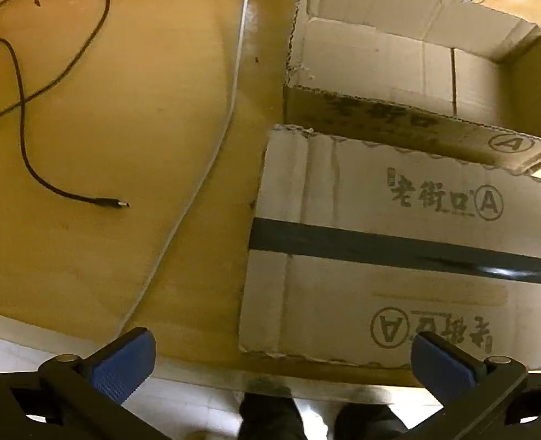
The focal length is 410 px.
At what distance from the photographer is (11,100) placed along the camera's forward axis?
317 millimetres

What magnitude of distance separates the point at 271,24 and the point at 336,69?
0.075 m

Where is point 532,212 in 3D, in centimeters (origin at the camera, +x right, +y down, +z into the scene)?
(16.7, -0.6, 22.0)

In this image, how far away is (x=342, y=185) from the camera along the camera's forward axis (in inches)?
8.64

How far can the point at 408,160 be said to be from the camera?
224 millimetres

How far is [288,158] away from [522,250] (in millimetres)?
154

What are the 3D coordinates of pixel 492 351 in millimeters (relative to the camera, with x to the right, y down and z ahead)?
(130, 76, 203)

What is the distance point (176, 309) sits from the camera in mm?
284

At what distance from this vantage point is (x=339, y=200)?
21.8 centimetres

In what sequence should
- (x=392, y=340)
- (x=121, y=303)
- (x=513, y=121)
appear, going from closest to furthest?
1. (x=392, y=340)
2. (x=121, y=303)
3. (x=513, y=121)

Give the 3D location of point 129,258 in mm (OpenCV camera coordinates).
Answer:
(-105, 28, 291)

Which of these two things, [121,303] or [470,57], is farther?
[470,57]

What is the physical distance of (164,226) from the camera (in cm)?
29.6

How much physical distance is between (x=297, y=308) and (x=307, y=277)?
1.7 cm

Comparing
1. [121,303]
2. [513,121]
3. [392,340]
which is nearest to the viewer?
[392,340]

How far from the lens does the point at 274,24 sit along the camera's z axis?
33.7cm

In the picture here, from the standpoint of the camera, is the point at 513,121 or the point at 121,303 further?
the point at 513,121

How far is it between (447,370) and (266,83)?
0.274 m

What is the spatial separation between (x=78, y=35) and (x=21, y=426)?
0.376 m

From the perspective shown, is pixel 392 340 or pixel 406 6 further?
pixel 406 6

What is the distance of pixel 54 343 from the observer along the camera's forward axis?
27.5 centimetres

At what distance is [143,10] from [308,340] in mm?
329

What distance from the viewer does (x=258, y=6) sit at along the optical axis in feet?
1.122
